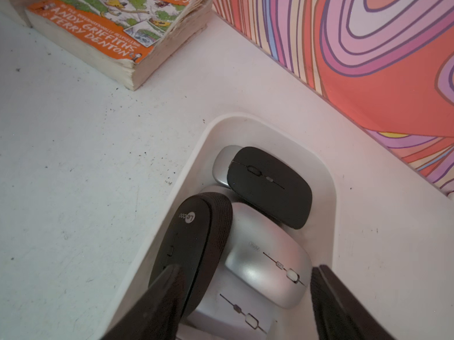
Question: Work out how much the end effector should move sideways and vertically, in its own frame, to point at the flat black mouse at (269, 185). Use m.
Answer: 0.017 right, then 0.023 down

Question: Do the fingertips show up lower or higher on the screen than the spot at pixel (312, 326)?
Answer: Higher.

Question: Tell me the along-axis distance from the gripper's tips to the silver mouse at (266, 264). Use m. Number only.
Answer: 0.064

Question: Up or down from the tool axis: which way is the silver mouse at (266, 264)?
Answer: down

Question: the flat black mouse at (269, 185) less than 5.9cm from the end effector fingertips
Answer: No.

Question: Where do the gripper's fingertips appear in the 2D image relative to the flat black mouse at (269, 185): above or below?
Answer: Below.

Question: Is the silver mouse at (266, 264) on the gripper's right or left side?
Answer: right

